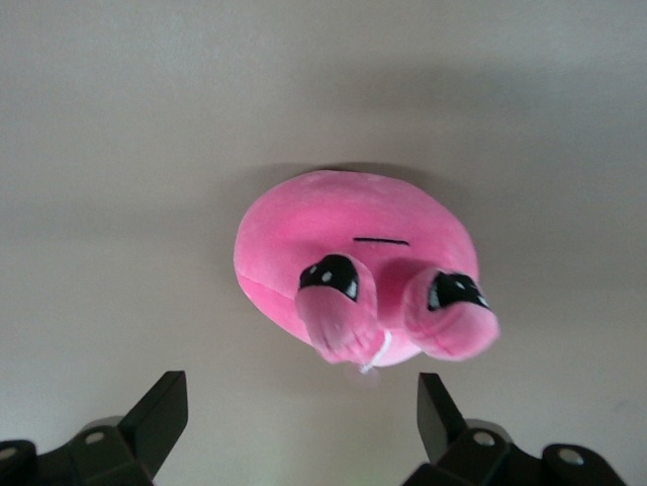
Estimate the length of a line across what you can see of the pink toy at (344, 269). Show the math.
Real size ≈ 17.1 cm
Edge pixels: (239, 281), (475, 256)
Size in the image = sqrt((475 - 239)^2 + (281 - 256)^2) = 237 px
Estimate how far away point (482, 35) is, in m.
0.310
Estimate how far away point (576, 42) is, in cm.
31.3
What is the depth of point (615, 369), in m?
0.459
